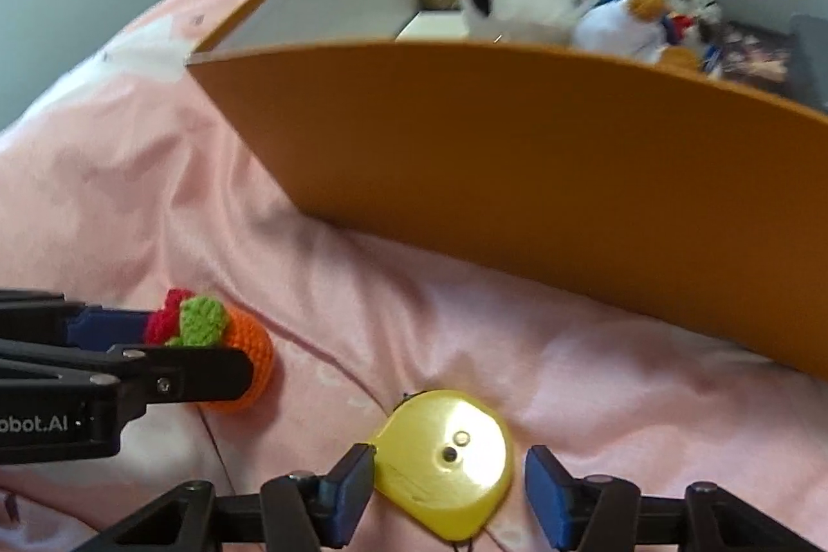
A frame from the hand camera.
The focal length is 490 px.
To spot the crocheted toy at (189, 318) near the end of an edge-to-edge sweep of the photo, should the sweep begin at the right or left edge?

Right.

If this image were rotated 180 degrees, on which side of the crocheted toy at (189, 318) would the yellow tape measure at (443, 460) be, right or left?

Left.

